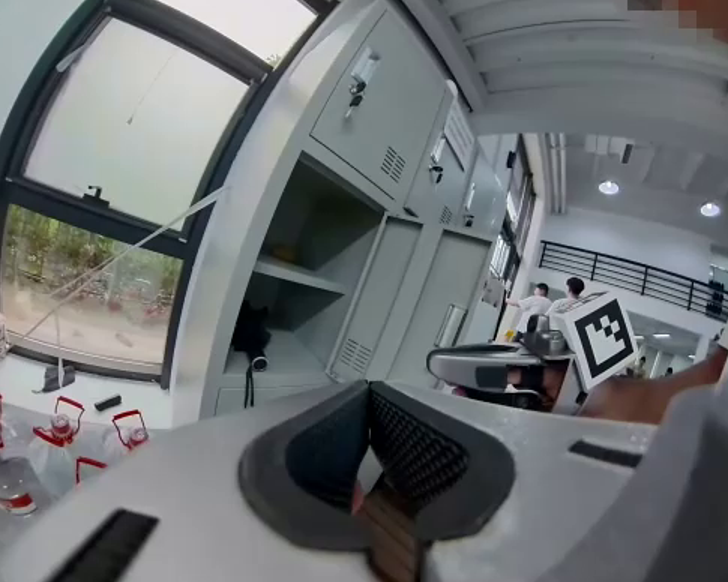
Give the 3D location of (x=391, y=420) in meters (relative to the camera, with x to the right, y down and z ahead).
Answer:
(0.012, 0.056, 0.092)

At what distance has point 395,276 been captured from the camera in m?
0.494

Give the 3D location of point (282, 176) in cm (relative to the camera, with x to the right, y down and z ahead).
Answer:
(-13.3, -18.6, 32.9)

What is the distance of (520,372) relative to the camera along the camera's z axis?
17.0 centimetres

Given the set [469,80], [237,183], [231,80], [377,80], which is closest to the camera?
[377,80]

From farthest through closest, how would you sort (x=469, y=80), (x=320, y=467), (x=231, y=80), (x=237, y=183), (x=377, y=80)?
(x=469, y=80), (x=231, y=80), (x=237, y=183), (x=377, y=80), (x=320, y=467)

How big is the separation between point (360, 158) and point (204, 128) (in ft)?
2.697

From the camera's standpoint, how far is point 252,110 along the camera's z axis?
2.401 ft

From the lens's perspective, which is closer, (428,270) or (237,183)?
(428,270)

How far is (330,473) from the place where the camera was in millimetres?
78

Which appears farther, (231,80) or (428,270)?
(231,80)

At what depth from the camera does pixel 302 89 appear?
360 mm

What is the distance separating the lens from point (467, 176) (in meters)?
0.711

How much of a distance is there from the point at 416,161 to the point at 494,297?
231.5cm

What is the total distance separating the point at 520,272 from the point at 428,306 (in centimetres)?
589.4

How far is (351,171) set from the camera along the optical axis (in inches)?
16.20

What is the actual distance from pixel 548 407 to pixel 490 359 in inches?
3.17

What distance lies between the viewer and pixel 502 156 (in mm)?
2042

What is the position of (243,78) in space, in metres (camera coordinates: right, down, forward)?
(-0.529, -0.916, 0.673)

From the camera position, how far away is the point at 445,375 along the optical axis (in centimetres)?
20.0

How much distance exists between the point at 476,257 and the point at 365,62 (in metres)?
0.469

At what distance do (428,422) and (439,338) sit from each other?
39.3cm

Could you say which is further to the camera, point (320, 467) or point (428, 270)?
point (428, 270)
